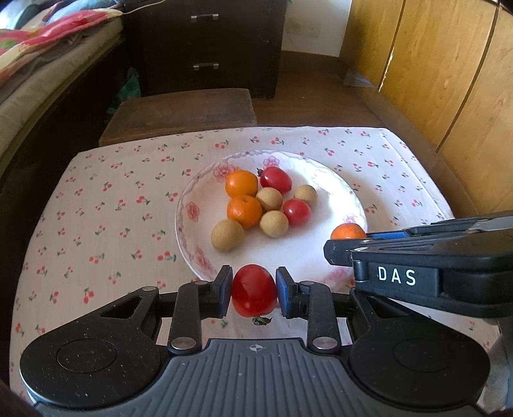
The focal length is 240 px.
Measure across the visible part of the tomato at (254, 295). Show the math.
True size ≈ 3.3 cm
Opposite edges: (254, 264), (254, 317)
Size in the image = 317 - 264 = 53 px
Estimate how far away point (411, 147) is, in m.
0.740
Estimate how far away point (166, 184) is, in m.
0.282
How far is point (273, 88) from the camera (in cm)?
85.9
